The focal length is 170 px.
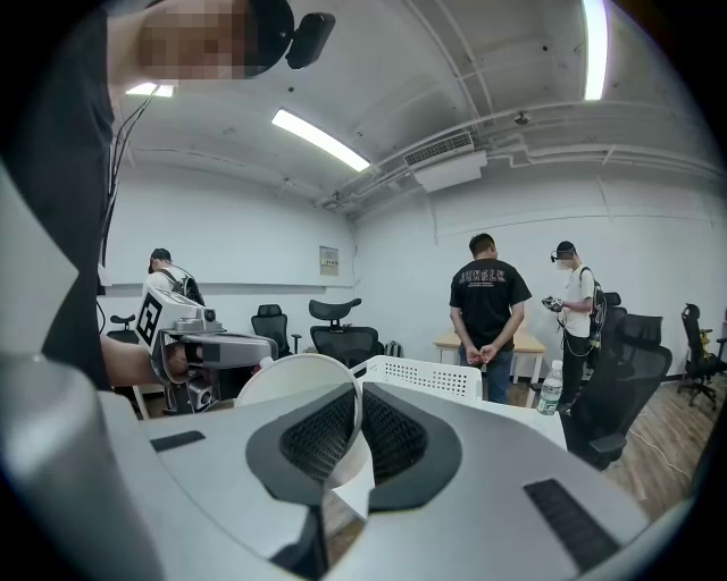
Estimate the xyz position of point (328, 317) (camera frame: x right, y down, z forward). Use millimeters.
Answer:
(-194, 114, 1057)

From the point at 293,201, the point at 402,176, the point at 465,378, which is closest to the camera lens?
the point at 465,378

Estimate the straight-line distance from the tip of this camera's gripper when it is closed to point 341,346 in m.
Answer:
1.17

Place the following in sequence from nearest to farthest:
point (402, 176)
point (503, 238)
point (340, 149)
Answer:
point (340, 149) → point (503, 238) → point (402, 176)

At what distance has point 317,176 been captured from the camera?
251.6 centimetres

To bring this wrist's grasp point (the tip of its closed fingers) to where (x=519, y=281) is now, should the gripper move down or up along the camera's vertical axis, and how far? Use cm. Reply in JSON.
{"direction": "up", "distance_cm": 16.2}

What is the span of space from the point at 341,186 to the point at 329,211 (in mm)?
855

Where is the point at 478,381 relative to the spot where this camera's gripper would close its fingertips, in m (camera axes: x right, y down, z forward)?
(0.316, 0.163, 0.265)

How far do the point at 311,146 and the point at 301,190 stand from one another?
0.85 meters

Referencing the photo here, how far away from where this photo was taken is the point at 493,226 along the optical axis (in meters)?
2.01

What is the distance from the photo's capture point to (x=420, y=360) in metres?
2.82

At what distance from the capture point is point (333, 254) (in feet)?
11.02

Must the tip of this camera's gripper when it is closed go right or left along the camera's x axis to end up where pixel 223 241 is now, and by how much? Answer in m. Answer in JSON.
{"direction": "left", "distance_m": 1.890}

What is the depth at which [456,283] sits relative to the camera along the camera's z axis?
3.755 feet

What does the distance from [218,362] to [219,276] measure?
2553 mm

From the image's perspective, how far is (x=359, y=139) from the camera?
192.1 centimetres

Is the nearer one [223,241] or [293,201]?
[223,241]

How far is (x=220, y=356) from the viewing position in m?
0.14

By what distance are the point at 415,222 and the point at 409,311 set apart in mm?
1572

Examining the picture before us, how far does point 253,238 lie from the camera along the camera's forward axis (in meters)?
2.27

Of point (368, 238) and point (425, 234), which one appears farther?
point (368, 238)

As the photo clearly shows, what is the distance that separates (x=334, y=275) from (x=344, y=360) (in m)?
2.32

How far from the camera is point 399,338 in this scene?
3.08 metres

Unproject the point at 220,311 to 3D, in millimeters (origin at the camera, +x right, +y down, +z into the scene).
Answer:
(-1929, 174, 2011)

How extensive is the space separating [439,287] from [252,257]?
2.90 meters

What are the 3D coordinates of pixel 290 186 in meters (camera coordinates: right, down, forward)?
(-1.178, -1.901, 2.494)

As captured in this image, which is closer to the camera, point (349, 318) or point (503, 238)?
point (503, 238)
